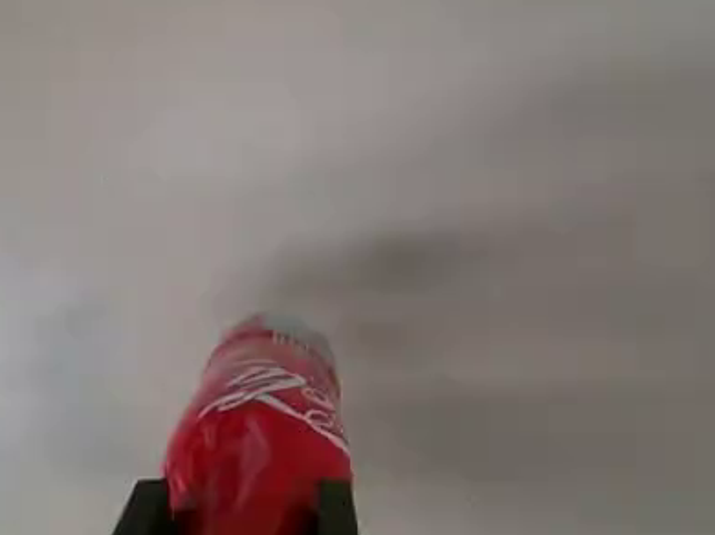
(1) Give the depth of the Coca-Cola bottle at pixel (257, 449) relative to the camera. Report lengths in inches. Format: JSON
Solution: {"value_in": 6}
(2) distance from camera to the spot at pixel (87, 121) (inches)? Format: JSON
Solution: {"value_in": 25}
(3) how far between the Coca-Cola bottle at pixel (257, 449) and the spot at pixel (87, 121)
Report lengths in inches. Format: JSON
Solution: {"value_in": 22}
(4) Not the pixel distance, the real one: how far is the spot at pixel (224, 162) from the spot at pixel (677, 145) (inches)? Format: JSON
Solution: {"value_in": 13}
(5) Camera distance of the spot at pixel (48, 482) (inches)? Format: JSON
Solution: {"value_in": 35}
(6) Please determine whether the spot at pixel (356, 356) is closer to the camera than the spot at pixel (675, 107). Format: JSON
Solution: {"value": false}
